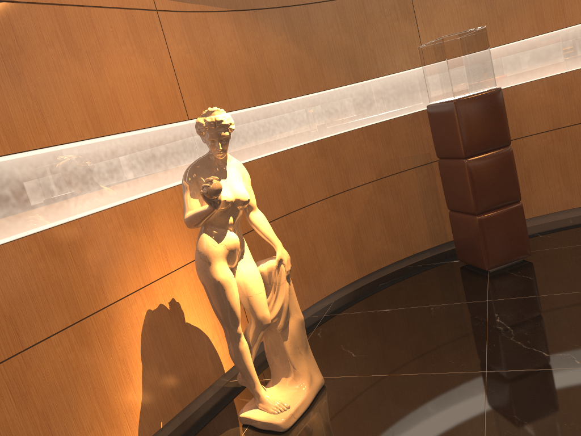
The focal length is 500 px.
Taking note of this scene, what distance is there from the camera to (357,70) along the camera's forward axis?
4.62 m

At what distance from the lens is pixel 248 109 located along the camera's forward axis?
3.98 m

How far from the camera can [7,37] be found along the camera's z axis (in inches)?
99.5

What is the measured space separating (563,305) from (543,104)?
93.1 inches

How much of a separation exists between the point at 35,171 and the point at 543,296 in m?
3.40

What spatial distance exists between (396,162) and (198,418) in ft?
9.59

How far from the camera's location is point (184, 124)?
137 inches

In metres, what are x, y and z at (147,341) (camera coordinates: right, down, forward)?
(-0.86, 0.74, 3.01)

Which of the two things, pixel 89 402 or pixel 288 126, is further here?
pixel 288 126

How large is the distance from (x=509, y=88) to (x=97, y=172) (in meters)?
3.97

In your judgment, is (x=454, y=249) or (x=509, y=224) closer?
(x=509, y=224)

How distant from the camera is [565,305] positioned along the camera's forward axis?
3.42 metres

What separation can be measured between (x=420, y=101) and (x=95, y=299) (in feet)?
11.5

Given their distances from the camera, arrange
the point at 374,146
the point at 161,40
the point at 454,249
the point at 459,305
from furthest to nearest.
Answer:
the point at 454,249, the point at 374,146, the point at 459,305, the point at 161,40

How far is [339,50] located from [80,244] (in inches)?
114

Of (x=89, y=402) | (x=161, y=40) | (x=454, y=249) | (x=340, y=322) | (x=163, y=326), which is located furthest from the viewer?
(x=454, y=249)

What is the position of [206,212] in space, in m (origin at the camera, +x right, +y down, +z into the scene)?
(-0.43, -0.03, 2.54)

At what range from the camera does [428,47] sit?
420 centimetres

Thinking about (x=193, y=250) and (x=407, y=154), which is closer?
(x=193, y=250)

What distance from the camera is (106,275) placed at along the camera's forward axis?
2839mm

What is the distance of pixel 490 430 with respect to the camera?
7.94 feet

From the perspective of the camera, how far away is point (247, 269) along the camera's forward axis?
2.90m

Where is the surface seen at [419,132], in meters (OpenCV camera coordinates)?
(1.25, -0.83, 4.89)
